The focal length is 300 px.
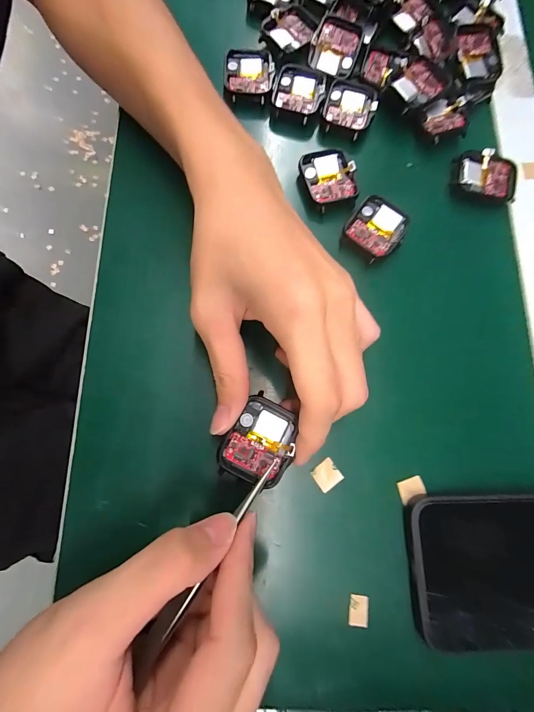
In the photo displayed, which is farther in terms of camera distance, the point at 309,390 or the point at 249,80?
the point at 249,80

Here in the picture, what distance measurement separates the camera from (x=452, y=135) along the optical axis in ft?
0.741

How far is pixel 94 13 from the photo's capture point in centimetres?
17.8

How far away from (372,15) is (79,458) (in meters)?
0.398

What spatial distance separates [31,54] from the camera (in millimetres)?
1144

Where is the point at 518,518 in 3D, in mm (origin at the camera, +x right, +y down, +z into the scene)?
(146, 94, 175)

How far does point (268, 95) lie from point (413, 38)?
0.126m

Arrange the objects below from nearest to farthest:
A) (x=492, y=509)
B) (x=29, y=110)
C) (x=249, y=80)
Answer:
(x=492, y=509), (x=249, y=80), (x=29, y=110)

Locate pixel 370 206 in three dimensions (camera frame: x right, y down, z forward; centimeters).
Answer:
(7.3, -10.6, 21.3)

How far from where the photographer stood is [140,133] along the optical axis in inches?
8.52

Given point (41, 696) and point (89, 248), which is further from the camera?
point (89, 248)

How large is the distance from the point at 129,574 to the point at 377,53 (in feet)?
1.225

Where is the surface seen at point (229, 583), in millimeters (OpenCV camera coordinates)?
(-16, 95, 126)

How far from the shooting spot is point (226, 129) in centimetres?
16.9

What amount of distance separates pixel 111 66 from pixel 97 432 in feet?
0.761

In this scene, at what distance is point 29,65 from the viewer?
44.75 inches

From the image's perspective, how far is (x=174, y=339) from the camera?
198mm

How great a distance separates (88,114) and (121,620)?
5.067 feet

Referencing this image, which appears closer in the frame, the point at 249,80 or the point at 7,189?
the point at 249,80

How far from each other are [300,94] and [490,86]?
0.149 metres

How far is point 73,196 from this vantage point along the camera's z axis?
1.036 m

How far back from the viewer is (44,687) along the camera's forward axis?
0.333ft

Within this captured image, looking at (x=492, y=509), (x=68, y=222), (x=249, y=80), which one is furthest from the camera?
(x=68, y=222)
